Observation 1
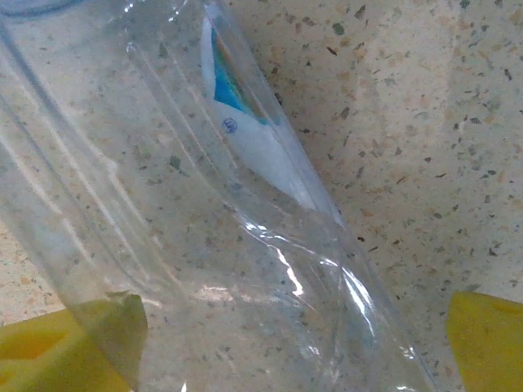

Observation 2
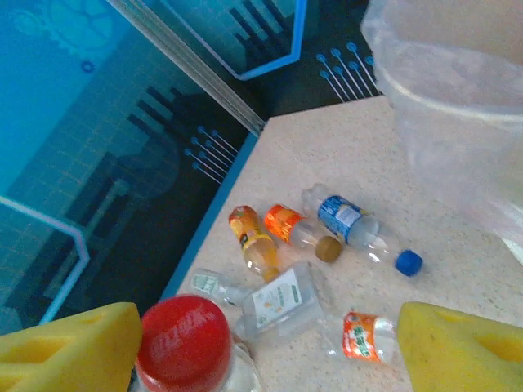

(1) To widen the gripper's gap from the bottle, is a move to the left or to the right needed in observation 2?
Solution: left
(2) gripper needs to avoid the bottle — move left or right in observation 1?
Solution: right
